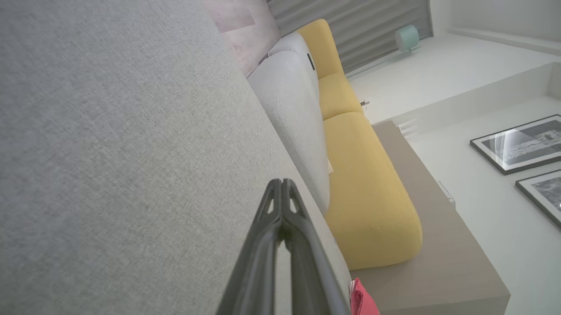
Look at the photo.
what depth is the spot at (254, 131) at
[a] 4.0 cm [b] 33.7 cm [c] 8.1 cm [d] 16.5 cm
b
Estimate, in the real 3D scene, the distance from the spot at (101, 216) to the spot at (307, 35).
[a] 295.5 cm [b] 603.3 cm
a
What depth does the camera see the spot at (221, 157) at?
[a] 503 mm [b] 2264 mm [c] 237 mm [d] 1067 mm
c
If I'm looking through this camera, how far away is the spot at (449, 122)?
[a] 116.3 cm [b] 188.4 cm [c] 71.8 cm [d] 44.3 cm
b
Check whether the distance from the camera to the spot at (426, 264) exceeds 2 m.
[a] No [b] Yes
a
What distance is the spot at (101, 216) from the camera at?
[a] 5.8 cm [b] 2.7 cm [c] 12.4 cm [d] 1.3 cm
c
